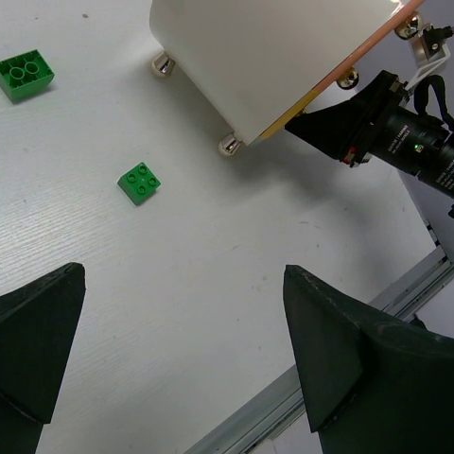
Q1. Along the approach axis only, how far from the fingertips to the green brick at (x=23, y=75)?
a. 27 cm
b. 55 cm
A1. a. 27 cm

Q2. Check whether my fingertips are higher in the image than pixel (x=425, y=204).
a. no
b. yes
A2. a. no

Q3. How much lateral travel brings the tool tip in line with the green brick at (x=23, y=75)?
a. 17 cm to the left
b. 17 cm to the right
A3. a. 17 cm to the left

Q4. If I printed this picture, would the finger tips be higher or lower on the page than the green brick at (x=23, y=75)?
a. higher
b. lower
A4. b. lower

